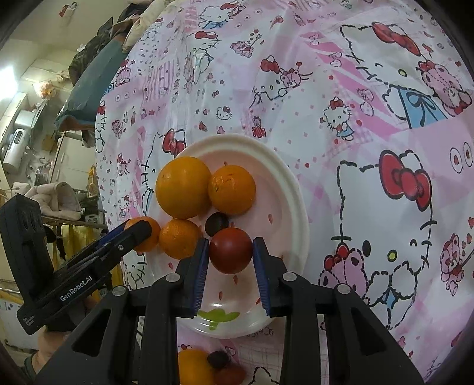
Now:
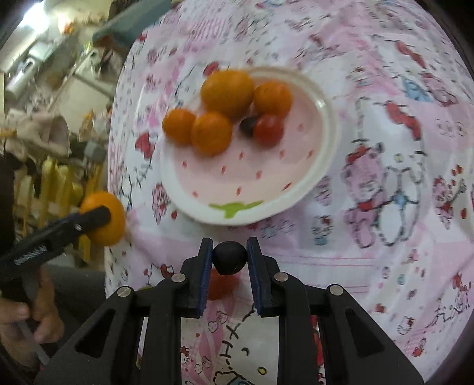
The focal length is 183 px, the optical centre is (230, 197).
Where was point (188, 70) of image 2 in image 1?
[150, 144]
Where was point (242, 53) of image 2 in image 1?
[193, 113]
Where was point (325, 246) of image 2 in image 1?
hidden
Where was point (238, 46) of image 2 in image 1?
[189, 101]
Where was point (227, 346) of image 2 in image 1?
out of view
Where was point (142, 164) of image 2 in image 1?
[138, 261]
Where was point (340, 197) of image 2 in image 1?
hidden
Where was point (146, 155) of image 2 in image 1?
[138, 251]
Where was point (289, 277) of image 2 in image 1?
on the gripper
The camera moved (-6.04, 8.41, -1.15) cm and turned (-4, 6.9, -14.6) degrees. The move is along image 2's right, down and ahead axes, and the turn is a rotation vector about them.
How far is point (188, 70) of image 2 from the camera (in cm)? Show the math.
Same point in image 1: (150, 144)
Lens distortion: too large to triangulate
Depth by eye ~ 26.0 cm
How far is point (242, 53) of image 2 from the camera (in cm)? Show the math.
Same point in image 1: (193, 113)
Lens distortion: too large to triangulate
Depth by eye ~ 21.6 cm
